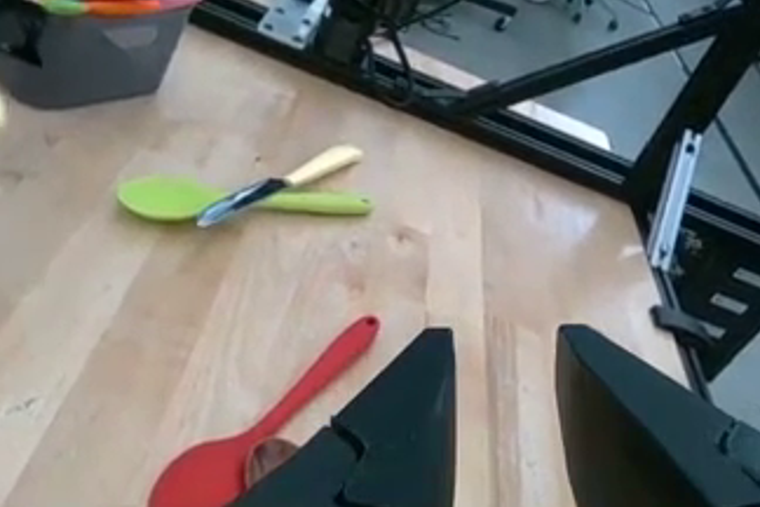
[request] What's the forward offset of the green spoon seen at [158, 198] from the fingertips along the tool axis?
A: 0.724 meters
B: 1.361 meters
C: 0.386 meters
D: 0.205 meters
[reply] C
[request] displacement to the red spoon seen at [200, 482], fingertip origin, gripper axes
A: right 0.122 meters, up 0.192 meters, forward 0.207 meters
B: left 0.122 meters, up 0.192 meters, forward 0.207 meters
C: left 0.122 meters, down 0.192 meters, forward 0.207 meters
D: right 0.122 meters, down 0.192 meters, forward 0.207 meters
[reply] C
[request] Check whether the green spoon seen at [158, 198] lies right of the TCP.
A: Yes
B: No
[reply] B
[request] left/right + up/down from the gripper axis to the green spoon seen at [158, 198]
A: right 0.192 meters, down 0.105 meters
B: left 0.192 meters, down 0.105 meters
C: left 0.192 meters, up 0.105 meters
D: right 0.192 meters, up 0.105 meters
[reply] B
